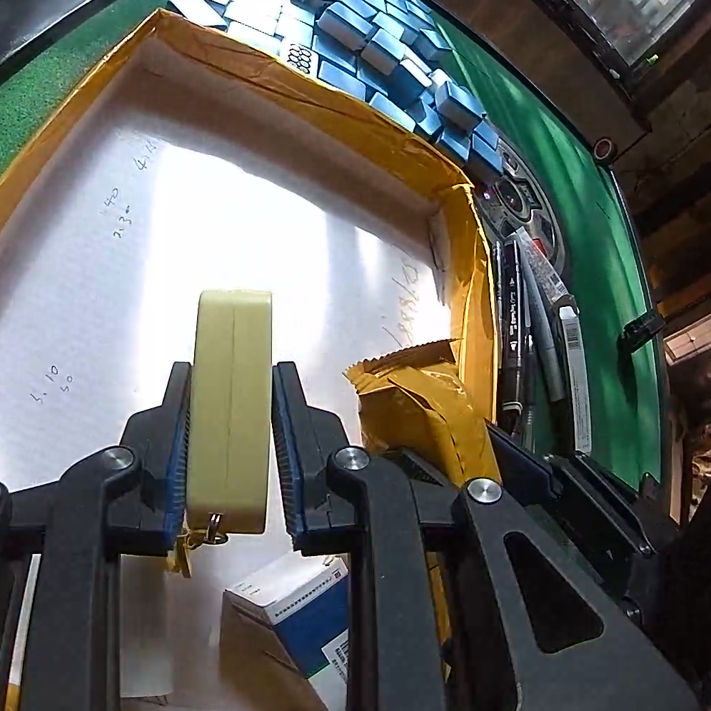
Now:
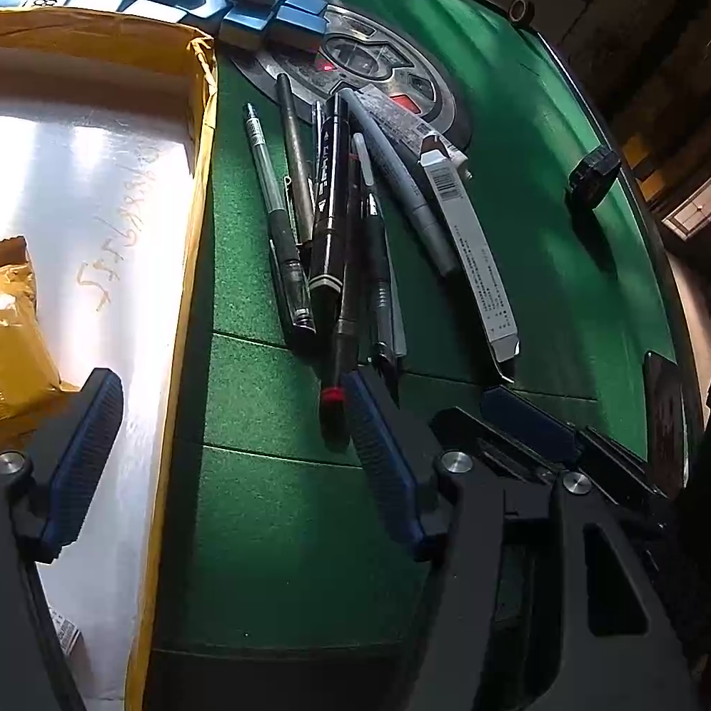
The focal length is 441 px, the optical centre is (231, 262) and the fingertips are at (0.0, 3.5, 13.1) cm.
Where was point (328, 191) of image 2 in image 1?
[517, 334]
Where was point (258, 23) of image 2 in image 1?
[464, 152]
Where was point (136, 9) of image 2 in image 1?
[380, 105]
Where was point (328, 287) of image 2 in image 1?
[517, 410]
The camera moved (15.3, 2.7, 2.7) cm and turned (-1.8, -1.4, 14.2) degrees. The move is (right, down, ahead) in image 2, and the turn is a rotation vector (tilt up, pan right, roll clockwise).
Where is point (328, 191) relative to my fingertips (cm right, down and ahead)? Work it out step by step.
Match in image 1: (517, 334)
Lens distortion: too large to triangulate
Depth ≈ 21.5 cm
Right of the camera ≈ 4.9 cm
Down from the camera ≈ -3.6 cm
Offset = (right, down, depth) − fingertips = (4.9, -3.6, 21.5) − (0.0, 3.5, 13.1) = (4.9, -7.1, 8.4) cm
Would the fingertips close on that exact spot? no
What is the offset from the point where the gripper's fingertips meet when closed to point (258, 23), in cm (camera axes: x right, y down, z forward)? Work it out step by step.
Match in image 1: (464, 152)
Lens distortion: too large to triangulate
Depth ≈ 29.0 cm
Right of the camera ≈ 2.0 cm
Down from the camera ≈ -17.6 cm
Offset = (right, down, depth) − fingertips = (2.0, -17.6, 29.0) − (0.0, 3.5, 13.1) = (2.0, -21.1, 15.9) cm
Would the fingertips close on that exact spot? no
